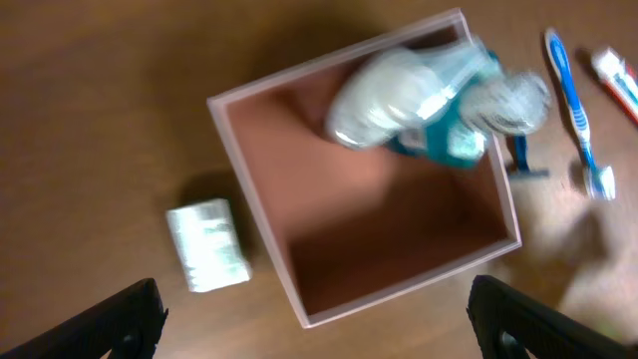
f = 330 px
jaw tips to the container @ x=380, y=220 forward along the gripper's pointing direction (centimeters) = 21.9
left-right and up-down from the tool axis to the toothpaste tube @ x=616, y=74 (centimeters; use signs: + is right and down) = [30.0, -2.6]
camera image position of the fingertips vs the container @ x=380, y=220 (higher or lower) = lower
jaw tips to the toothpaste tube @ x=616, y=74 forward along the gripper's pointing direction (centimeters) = 27.0
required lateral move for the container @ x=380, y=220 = right
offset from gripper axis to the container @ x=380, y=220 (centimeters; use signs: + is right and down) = [6.4, 11.8]
